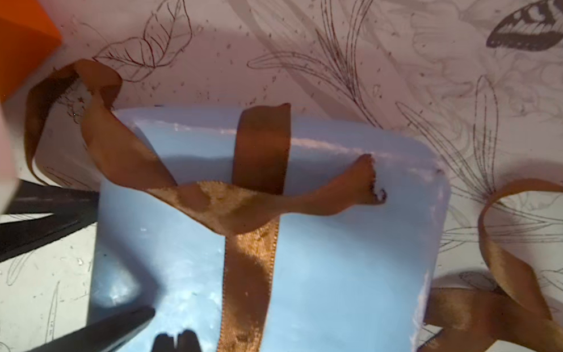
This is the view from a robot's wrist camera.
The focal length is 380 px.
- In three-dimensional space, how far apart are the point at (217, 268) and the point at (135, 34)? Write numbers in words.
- fifteen centimetres
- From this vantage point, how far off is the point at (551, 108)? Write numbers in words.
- twenty-four centimetres
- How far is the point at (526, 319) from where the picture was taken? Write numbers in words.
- twenty-four centimetres
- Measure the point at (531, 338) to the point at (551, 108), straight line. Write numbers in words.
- eleven centimetres
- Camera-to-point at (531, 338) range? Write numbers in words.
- twenty-five centimetres
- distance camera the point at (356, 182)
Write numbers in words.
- fifteen centimetres
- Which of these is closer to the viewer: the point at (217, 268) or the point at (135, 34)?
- the point at (217, 268)
